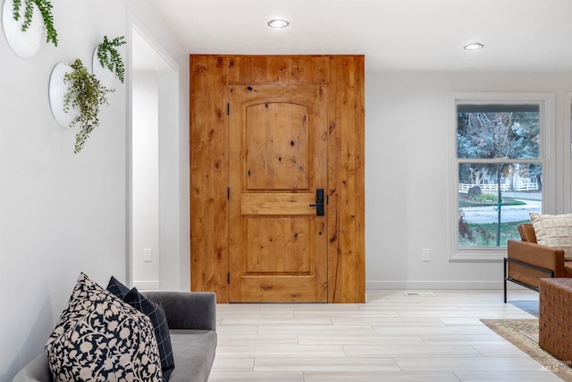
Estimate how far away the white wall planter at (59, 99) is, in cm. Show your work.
Opposite edges: (58, 62), (66, 128)
True size ≈ 26.0 cm
Size in the image = √((66 - 58)² + (128 - 62)²) = 66 px
Focal length ≈ 480 px
Depth = focal length · true size / size in the image = 480 · 26.0 / 66 = 189.1 cm
